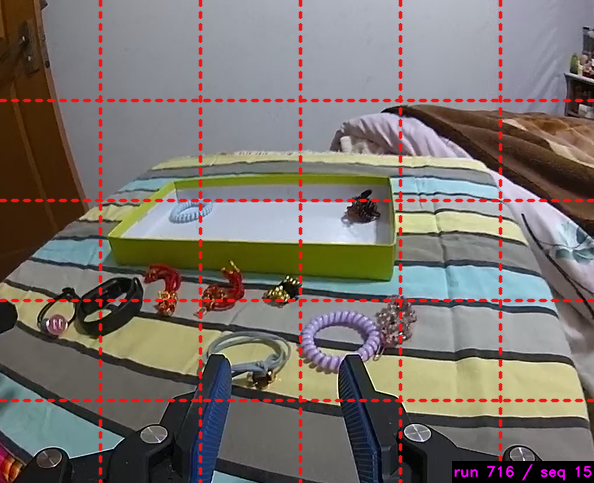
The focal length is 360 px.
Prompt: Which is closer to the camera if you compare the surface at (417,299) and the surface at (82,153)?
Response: the surface at (417,299)

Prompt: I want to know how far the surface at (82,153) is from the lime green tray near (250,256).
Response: ~139.3 cm

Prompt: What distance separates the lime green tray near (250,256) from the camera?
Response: ~30.0 cm

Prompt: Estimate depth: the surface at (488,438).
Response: ~15.5 cm

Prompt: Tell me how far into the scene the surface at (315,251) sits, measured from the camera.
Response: ~28.5 cm

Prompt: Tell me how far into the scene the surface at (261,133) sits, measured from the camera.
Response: ~146.6 cm

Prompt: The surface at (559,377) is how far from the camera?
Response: ~17.9 cm

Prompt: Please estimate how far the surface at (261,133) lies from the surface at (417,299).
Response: ~132.3 cm

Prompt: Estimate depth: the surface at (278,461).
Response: ~16.1 cm

